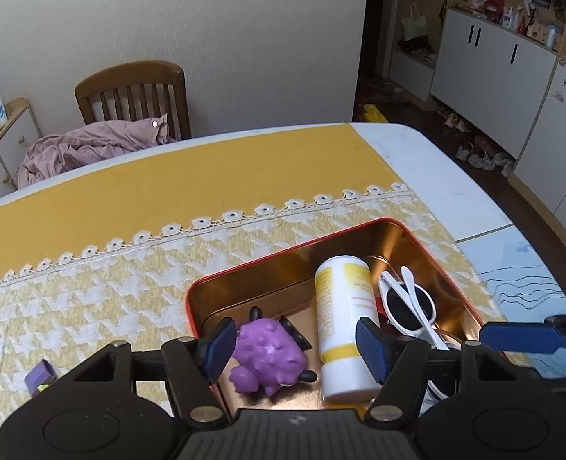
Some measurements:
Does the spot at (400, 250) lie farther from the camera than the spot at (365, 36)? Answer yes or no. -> no
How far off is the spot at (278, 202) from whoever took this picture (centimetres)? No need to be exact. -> 35cm
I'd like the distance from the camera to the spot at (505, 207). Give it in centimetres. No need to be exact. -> 146cm
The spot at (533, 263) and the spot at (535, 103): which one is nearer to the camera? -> the spot at (533, 263)
